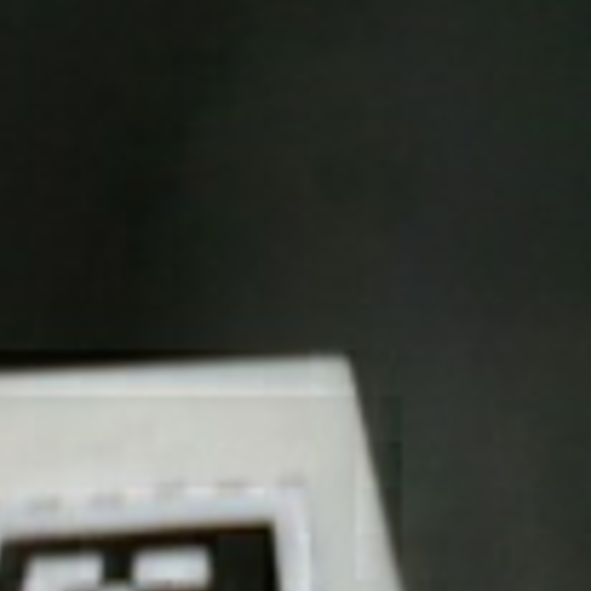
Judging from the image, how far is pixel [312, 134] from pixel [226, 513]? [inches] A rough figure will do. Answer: 2 inches
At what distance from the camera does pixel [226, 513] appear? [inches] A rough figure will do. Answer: 3 inches
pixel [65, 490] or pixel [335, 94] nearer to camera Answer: pixel [65, 490]
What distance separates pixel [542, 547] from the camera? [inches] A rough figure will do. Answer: 6 inches
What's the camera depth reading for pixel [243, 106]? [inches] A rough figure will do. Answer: 5 inches
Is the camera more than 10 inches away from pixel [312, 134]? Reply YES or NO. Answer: NO
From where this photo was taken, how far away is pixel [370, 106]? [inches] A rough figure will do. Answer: 5 inches
